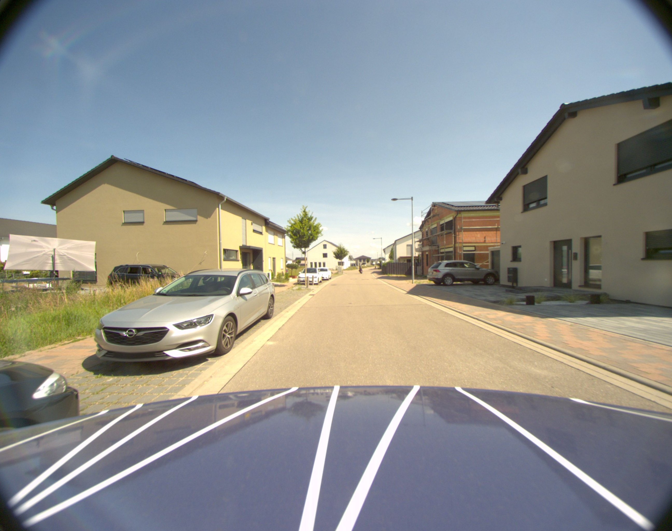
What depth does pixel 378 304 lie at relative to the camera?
9.73m

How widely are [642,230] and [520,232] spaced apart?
5.33m

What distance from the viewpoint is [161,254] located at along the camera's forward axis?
15.8m

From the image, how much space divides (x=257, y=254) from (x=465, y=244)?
1794 centimetres

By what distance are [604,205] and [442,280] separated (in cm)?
790

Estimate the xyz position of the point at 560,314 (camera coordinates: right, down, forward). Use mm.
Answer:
(6537, 1344, 6915)

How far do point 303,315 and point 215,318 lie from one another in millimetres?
4351

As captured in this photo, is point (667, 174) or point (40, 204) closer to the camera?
point (667, 174)

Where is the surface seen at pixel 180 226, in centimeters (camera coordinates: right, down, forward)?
(-1044, -279, 1568)

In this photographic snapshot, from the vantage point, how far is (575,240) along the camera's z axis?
31.3 feet

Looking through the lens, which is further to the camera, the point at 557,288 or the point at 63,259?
the point at 63,259

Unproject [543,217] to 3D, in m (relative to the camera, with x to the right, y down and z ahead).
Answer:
(9.71, -2.38, 11.09)

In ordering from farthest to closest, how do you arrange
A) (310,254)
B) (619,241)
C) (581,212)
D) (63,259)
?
(310,254) > (63,259) > (581,212) > (619,241)

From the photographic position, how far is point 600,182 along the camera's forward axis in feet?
28.0

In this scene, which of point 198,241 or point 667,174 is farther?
point 198,241

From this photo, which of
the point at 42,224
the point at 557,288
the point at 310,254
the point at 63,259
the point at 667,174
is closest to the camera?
the point at 667,174

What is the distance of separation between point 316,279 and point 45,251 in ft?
53.4

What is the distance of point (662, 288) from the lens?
6.91 metres

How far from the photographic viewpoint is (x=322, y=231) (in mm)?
17518

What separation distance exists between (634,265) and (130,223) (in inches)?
990

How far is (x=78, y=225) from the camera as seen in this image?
1624 centimetres

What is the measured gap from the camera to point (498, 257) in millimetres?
16514

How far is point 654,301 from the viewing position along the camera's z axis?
7.09 metres
